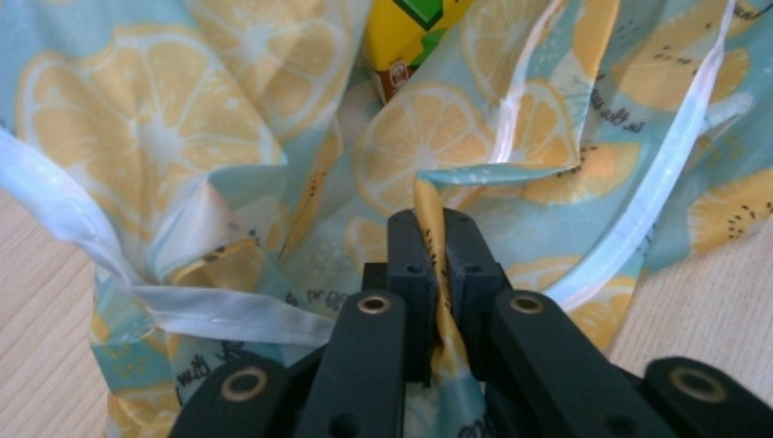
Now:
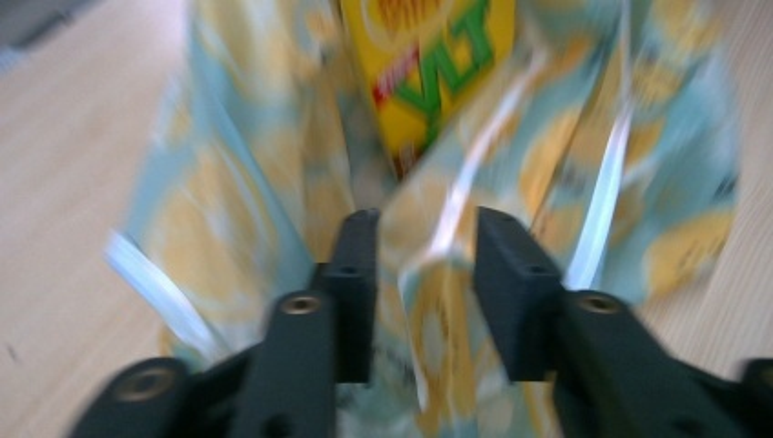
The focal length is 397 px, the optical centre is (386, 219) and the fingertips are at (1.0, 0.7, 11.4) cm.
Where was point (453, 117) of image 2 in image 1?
[457, 23]
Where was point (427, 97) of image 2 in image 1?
[427, 6]
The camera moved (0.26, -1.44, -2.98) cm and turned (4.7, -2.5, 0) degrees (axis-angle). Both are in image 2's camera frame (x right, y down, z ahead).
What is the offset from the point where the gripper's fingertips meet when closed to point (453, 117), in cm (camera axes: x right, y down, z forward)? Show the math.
Match in image 1: (457, 23)
Lens distortion: small
With the camera's turn undone = (457, 23) rotated by (-4.7, 2.5, 0) degrees = (472, 61)
Parallax in y = 61 − 117 = -56 px
Pixels from centre = 61 − 219 = -158 px
Depth = (focal length × move down − pixels from centre × move ahead) ÷ parallax = (397 × (-1.44) − (-158) × (-2.98)) ÷ (-56) = (-571.68 − 470.84) ÷ (-56) = -1042.52 ÷ (-56) = 18.6 cm
Right of the camera = (x − centre x) × depth ÷ focal length = (453 − 386) × 18.6 ÷ 397 = 3.1 cm
Down from the camera = (y − centre y) × depth ÷ focal length = (117 − 219) × 18.6 ÷ 397 = -4.8 cm
From the fingertips = (right, down, depth) − fingertips = (3.1, -4.8, 18.6) − (1.0, 0.7, 11.4) = (2.1, -5.5, 7.2) cm
Between the fingers? no
